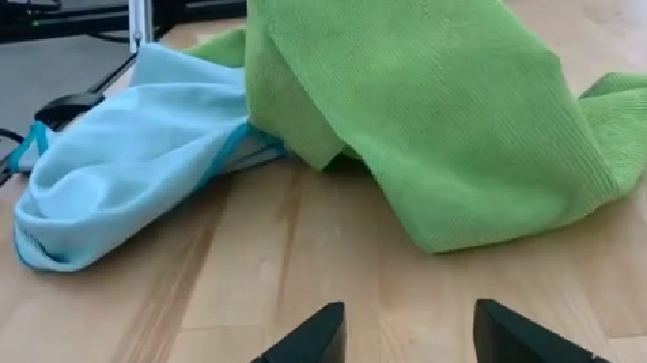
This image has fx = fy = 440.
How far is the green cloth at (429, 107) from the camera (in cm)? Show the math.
Real span ≈ 20.6 cm
Edges: (249, 18), (613, 199)
Span in the image = √((613 - 249)² + (199 - 18)²) = 407 px
Distance from the camera = focal length × real span / span in the image = 440 × 20.6 / 407 = 22.3 cm
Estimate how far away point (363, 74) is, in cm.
21.5
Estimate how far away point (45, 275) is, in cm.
24.4
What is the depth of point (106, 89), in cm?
45.0
